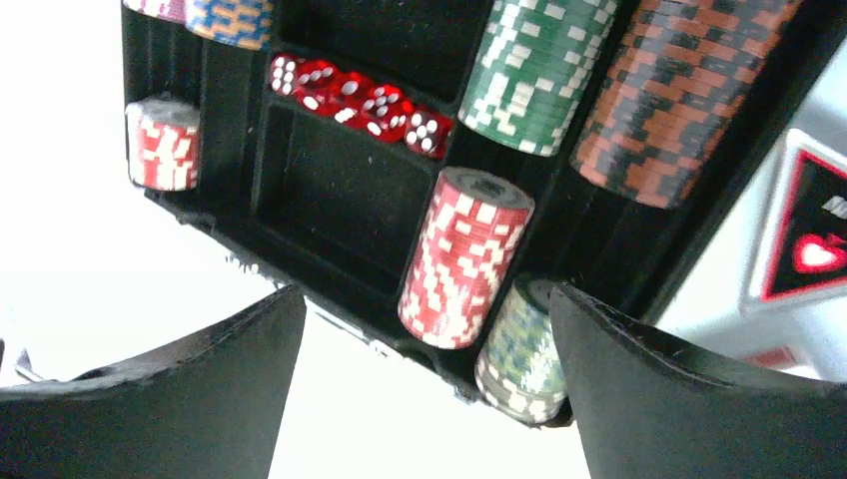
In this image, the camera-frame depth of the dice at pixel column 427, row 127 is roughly 18 cm.
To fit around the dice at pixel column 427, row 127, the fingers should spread 2 cm.
